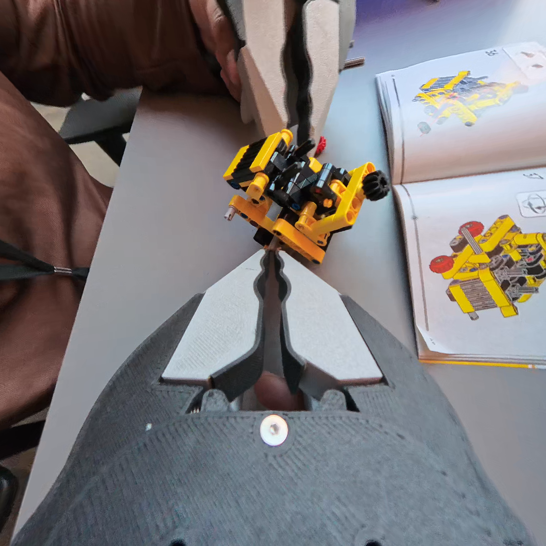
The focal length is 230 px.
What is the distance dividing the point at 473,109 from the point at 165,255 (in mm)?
248

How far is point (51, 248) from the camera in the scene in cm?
24.9

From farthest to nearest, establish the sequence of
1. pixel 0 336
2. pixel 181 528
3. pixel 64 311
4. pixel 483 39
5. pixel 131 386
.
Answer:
pixel 64 311 → pixel 0 336 → pixel 483 39 → pixel 131 386 → pixel 181 528

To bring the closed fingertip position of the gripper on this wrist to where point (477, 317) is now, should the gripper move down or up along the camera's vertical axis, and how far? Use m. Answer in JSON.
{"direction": "down", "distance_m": 0.038}

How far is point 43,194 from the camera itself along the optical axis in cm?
24.6

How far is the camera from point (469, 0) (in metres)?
0.21

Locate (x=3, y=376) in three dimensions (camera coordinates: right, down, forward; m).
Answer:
(-0.250, 0.096, 0.212)

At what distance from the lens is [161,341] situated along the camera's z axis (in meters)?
0.07

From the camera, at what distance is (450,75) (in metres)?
0.17

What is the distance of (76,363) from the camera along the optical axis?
0.18 m

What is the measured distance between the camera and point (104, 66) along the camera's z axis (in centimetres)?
27.3

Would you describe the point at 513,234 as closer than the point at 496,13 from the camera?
Yes

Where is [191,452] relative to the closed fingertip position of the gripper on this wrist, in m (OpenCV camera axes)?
(-0.016, 0.050, -0.107)

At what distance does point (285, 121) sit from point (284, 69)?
0.229 feet

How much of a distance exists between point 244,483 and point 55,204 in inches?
13.31

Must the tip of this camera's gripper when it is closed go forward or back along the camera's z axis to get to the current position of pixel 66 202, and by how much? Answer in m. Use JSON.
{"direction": "forward", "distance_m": 0.117}

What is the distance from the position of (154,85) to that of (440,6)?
309 mm

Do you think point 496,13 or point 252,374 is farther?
point 496,13

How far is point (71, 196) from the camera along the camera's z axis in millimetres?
279

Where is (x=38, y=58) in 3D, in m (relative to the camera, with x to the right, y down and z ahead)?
(-0.269, -0.246, 0.263)

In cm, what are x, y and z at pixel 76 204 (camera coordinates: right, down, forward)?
(-24.5, -8.5, 28.5)

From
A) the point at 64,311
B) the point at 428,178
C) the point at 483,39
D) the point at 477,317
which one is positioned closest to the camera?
the point at 477,317

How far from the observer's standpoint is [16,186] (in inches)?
8.91

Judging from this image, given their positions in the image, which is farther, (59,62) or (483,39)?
(59,62)

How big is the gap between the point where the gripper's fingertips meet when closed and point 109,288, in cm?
15.6

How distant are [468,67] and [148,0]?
28.3 centimetres

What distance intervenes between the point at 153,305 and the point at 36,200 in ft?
0.63
